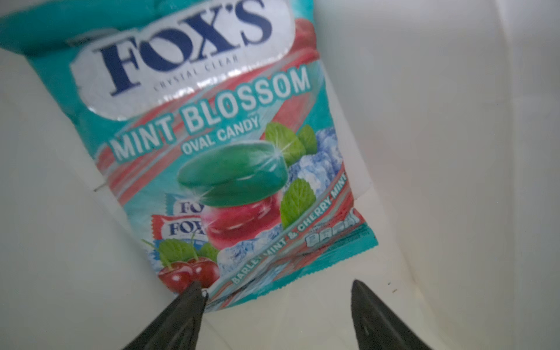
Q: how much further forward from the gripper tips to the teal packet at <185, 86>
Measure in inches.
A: 1.3 inches
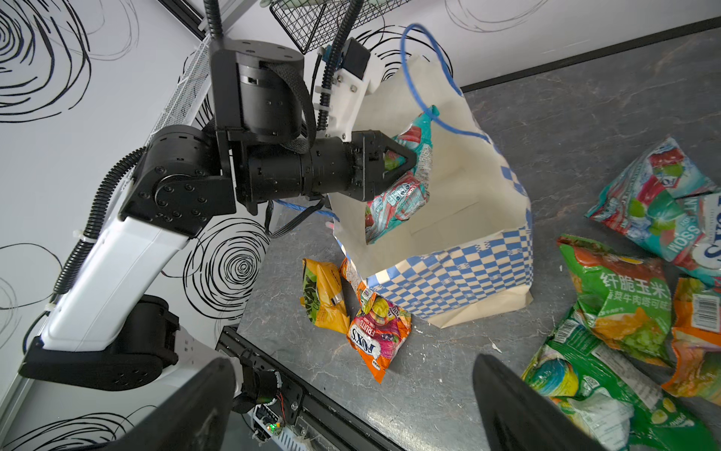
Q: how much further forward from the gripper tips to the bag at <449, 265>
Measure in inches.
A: 5.7 inches
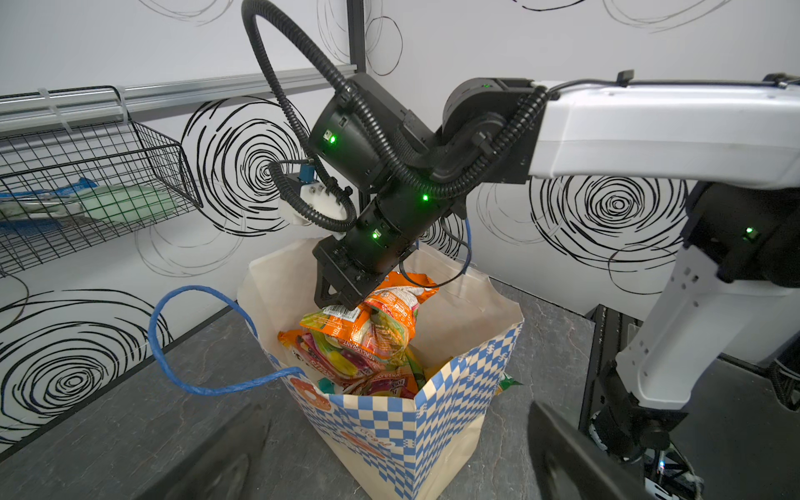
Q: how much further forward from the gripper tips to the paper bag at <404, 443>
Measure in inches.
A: 3.5 inches
